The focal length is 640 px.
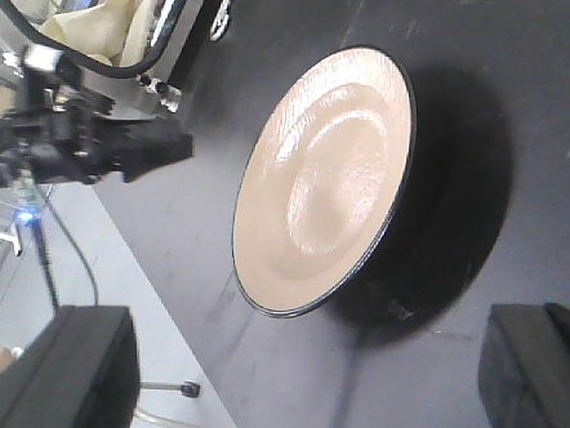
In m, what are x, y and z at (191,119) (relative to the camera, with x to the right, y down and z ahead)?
(-0.129, -0.131, 0.881)

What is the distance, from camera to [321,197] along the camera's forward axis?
1.650ft

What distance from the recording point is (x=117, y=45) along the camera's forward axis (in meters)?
1.095

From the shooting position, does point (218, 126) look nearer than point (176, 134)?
No

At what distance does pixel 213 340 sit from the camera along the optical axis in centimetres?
62.5

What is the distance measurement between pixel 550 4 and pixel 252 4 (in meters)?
0.513

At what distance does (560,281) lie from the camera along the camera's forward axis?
34.1 cm

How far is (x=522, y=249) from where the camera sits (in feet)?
1.209

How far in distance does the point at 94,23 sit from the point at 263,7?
15.79 inches

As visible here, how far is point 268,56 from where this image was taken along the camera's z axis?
75.8cm

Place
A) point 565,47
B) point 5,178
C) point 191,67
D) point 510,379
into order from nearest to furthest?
point 510,379, point 565,47, point 5,178, point 191,67

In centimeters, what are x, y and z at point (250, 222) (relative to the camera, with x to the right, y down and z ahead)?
(-2.9, 0.7, 55.1)

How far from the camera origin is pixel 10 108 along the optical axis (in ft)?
1.621

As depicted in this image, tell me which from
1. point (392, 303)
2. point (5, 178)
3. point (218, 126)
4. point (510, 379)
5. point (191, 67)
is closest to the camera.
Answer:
point (510, 379)

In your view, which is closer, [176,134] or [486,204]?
[486,204]

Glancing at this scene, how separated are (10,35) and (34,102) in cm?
39.9

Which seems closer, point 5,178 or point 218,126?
point 5,178

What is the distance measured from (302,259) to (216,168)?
300 mm

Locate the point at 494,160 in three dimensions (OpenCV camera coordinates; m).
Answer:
(0.135, -0.035, 0.408)

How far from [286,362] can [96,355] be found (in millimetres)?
429

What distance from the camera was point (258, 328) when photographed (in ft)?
1.873

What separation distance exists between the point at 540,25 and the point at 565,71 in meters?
0.048

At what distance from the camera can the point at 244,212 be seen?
0.561 metres
